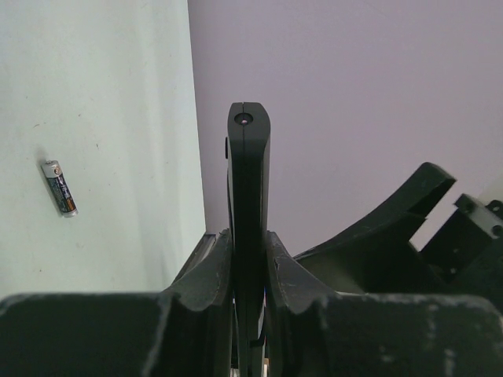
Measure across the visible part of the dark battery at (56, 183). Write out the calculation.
Physical span ~ 4.2 cm
Endpoints: (48, 161), (70, 216)
Span in pixels = sqrt((70 - 48)**2 + (216 - 161)**2) = 59 px
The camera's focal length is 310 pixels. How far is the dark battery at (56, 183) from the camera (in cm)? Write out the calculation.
Depth = focal length * physical span / span in pixels = 310 * 4.2 / 59 = 22.1 cm
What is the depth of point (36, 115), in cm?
19.9
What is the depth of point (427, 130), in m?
0.665
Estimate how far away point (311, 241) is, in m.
0.747
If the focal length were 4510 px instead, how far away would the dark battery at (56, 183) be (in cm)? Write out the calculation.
Depth = focal length * physical span / span in pixels = 4510 * 4.2 / 59 = 321.1 cm
